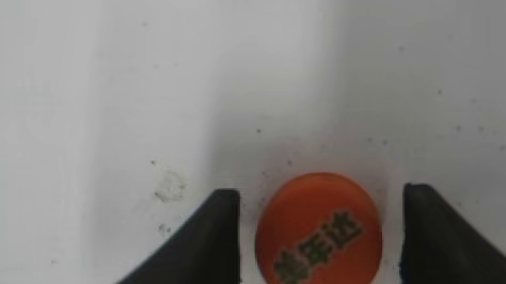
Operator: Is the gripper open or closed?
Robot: The gripper is open, with its two dark fingers apart.
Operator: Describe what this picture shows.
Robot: A round orange-red cap-like top with dark writing sits between two dark gripper fingers, above a pale surface with scattered dark specks.
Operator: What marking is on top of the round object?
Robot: Dark characters that look like Chinese writing
Operator: distance from camera to the orange cap at (319, 239)? Tell me briefly.
Robot: The orange cap at (319, 239) sits about 10.8 cm away.
